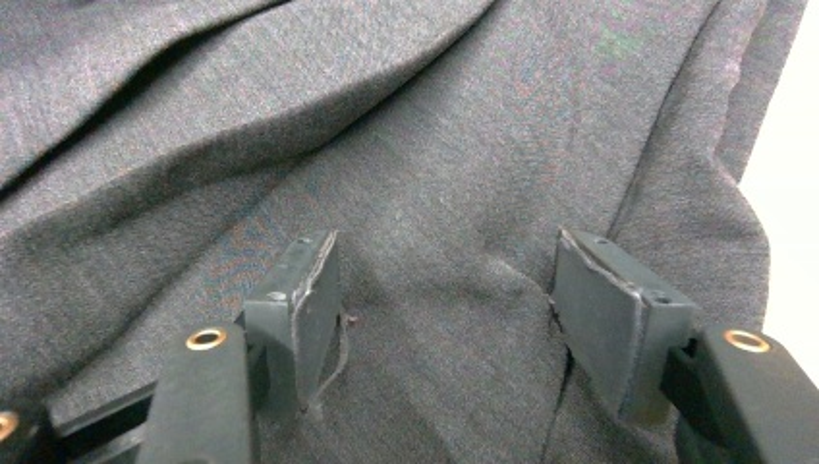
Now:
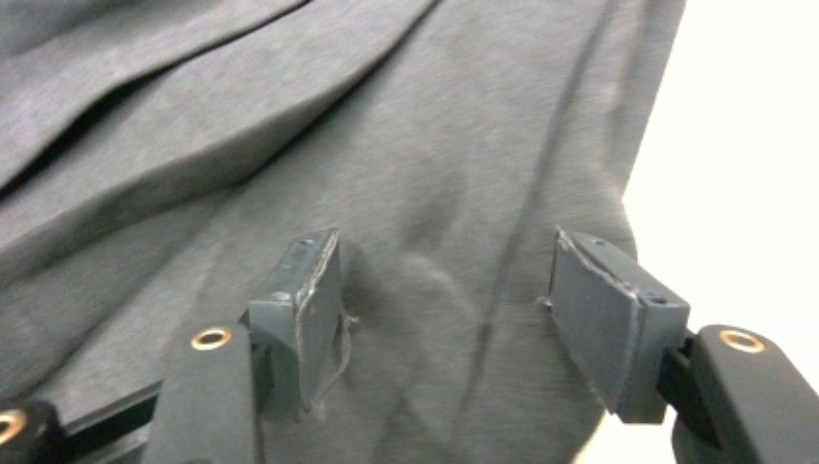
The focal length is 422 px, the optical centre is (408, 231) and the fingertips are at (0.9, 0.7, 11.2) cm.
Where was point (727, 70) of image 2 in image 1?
out of view
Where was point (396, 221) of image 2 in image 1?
[478, 211]
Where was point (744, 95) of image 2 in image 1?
out of view
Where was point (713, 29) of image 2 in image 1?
out of view
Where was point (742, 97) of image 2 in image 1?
out of view
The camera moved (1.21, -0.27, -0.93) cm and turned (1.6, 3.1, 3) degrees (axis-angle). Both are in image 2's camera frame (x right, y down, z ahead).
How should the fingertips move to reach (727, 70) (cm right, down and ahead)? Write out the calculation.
In image 1: out of view, so can't triangulate
Estimated depth ≈ 16.2 cm
Right of the camera ≈ 12.4 cm
Down from the camera ≈ -6.3 cm
From the fingertips = (right, down, depth) − fingertips = (12.4, -6.3, 16.2) − (0.9, 0.7, 11.2) = (11.5, -7.0, 5.0) cm
Would the fingertips close on that exact spot? no
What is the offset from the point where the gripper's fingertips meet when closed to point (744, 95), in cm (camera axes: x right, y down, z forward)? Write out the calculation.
In image 1: out of view, so can't triangulate
Estimated depth ≈ 15.7 cm
Right of the camera ≈ 12.7 cm
Down from the camera ≈ -5.1 cm
From the fingertips = (right, down, depth) − fingertips = (12.7, -5.1, 15.7) − (0.9, 0.7, 11.2) = (11.8, -5.8, 4.5) cm
Would the fingertips close on that exact spot? no
